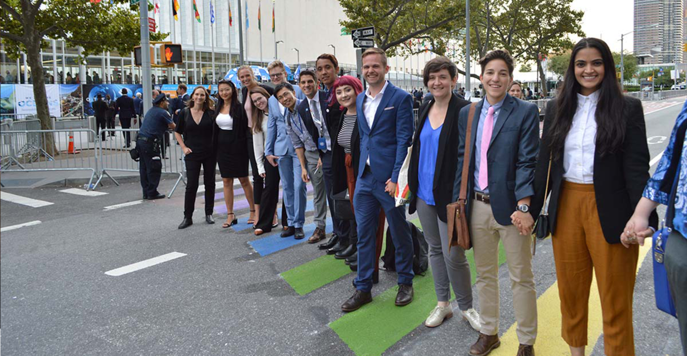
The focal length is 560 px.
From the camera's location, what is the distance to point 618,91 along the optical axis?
2924mm

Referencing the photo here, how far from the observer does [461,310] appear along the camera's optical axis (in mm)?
4211

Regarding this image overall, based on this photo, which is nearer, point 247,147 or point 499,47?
point 247,147

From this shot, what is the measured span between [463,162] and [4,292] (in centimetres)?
436

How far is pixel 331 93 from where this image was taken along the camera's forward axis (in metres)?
5.83

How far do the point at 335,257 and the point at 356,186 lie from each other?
1.72 m

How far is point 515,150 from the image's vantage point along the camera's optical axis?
11.0 feet

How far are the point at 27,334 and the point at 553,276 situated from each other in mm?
4492

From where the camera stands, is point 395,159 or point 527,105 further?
point 395,159

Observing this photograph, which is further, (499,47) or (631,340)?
(499,47)

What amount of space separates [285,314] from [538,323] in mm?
1957

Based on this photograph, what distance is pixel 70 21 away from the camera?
16.5m

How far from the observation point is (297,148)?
6570 millimetres

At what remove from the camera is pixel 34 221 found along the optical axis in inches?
333

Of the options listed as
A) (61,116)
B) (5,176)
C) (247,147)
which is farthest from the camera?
(61,116)

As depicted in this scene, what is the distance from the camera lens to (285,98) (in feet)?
20.9

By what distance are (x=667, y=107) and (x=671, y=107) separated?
63 cm

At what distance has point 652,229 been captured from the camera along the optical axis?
2.60 meters

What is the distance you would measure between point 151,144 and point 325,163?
496 cm

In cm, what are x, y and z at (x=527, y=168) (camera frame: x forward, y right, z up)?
(329, 108, 5)

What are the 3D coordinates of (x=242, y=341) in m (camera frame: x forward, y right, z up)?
(4.04, -0.72, -1.18)

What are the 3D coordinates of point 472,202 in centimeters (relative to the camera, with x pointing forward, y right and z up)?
(363, 83, -16)

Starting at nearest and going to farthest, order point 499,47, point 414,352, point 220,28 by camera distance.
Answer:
point 414,352, point 499,47, point 220,28
